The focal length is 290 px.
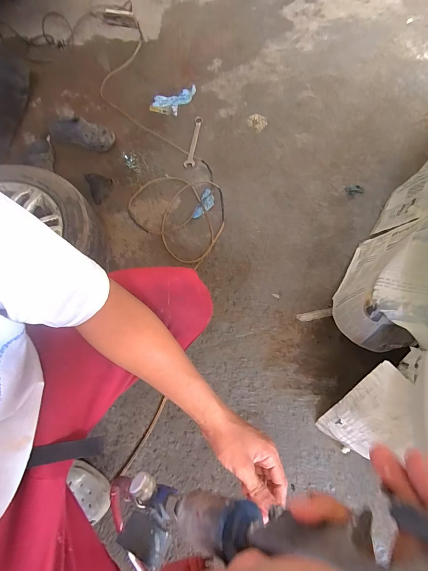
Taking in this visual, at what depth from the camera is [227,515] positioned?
0.616ft

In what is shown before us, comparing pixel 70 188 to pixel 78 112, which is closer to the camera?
pixel 70 188

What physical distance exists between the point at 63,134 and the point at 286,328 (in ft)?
3.556

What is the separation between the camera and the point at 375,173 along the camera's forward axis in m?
1.082

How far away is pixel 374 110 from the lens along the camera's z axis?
4.067ft

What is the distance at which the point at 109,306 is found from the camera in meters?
0.395

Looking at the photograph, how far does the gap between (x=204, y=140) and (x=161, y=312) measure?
3.055ft

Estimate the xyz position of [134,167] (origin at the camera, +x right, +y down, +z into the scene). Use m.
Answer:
(-0.294, -0.435, 1.069)

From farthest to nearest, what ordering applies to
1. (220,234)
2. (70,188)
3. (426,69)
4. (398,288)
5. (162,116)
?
(426,69) > (162,116) > (220,234) > (70,188) > (398,288)

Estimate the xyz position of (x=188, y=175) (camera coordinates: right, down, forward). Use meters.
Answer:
(-0.097, -0.409, 1.082)

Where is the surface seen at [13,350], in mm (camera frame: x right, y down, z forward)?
(-245, 80, 354)

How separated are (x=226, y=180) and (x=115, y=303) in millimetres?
821

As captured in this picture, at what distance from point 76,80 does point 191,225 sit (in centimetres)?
100.0

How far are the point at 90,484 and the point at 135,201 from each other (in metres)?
0.839

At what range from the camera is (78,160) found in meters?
1.104

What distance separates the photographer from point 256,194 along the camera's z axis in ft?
3.414

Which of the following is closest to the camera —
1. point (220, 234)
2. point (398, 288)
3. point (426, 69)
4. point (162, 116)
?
point (398, 288)

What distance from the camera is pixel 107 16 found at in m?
1.463

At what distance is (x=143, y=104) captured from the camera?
125.0 cm

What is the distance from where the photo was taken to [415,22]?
58.79 inches

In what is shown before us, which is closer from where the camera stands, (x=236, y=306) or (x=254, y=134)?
(x=236, y=306)

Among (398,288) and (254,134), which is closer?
(398,288)

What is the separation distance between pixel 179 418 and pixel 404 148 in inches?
49.74
